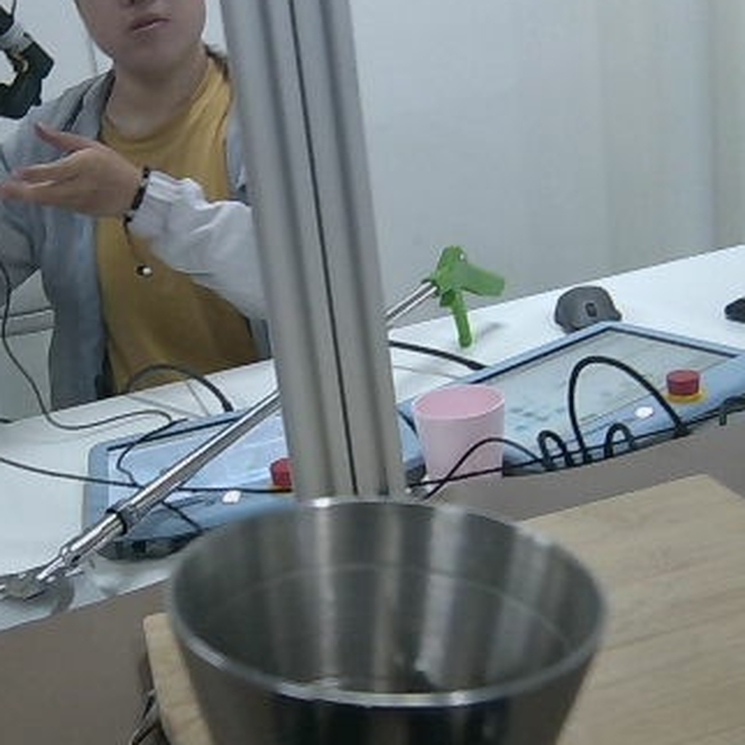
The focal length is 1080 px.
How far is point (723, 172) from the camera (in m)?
2.488
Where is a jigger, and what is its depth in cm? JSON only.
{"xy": [387, 651], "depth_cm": 16.4}
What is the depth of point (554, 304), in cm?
139.2
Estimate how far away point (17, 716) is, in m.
0.528
